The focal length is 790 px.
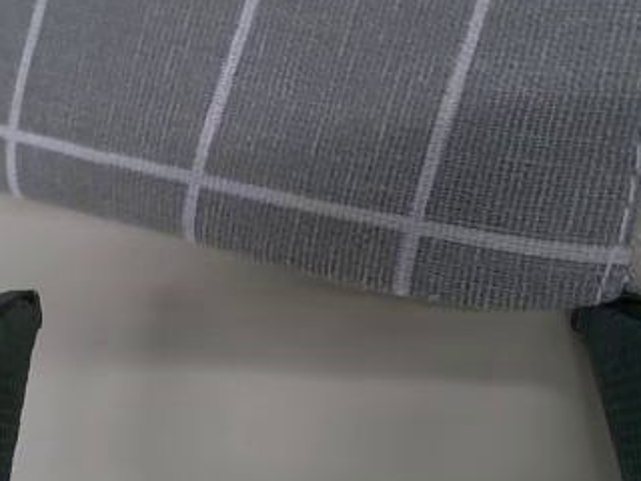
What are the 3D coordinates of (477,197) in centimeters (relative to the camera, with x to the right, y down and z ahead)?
(1.8, -0.5, 9.5)

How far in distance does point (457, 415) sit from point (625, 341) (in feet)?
0.07

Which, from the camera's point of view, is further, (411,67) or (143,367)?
(143,367)

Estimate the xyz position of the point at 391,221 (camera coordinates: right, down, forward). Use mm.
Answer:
(8, -2, 98)

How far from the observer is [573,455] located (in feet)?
0.31

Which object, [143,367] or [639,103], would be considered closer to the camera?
[639,103]

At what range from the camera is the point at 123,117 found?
0.356 feet

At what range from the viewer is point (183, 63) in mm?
106

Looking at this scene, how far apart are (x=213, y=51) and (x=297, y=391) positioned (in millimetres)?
48

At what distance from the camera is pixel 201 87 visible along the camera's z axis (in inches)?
4.13

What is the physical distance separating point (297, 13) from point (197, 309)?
0.05 metres

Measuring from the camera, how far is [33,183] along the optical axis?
0.12 metres

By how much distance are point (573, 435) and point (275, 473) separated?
0.04m

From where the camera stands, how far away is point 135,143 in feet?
0.35

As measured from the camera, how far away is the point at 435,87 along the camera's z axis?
0.319 feet

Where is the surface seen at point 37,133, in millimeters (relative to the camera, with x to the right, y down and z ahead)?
(-42, -16, 114)

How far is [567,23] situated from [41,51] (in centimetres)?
7.2

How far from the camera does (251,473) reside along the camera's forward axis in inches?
4.34

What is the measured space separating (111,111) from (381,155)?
3.9cm

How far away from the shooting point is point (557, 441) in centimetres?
9.6

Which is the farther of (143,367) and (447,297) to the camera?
(143,367)
